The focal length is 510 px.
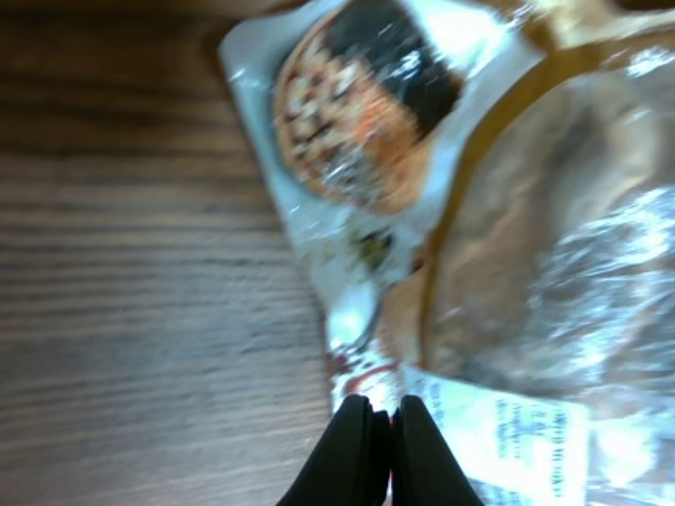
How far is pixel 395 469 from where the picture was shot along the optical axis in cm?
7.0

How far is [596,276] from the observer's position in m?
0.12

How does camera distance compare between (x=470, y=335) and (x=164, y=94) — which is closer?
(x=164, y=94)

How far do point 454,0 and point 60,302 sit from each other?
0.10 metres

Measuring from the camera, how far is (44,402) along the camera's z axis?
0.12m

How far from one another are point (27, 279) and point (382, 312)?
0.08 m

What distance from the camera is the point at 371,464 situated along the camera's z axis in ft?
0.26

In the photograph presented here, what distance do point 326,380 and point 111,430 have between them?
0.06m

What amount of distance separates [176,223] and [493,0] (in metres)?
0.08

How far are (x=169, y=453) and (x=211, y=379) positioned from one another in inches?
1.09

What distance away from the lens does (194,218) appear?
4.21 inches

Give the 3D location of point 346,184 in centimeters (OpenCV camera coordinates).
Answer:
(0.2, -1.5, 11.1)

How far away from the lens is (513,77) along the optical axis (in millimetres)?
108

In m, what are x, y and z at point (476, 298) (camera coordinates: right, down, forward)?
(0.035, 0.011, 0.124)

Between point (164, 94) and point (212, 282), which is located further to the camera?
point (212, 282)

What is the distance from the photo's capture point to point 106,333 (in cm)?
11.6

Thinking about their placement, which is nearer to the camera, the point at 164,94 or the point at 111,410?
the point at 164,94

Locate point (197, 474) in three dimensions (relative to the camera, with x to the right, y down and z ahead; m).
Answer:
(-0.039, 0.062, 0.147)

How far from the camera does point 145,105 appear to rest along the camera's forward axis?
0.09 m

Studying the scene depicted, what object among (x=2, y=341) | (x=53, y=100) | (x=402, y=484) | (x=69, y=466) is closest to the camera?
(x=402, y=484)

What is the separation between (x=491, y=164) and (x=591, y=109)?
0.03 meters

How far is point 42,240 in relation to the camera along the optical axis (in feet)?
0.34

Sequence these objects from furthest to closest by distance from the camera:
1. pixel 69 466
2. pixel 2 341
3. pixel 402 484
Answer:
pixel 69 466 > pixel 2 341 > pixel 402 484
